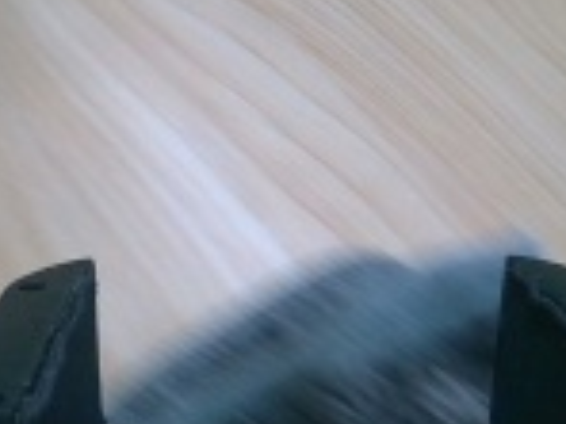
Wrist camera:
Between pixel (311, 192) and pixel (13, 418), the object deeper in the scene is pixel (311, 192).
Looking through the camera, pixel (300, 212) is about 218 mm away.
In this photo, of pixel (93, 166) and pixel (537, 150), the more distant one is pixel (537, 150).
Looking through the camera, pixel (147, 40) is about 243 mm away.
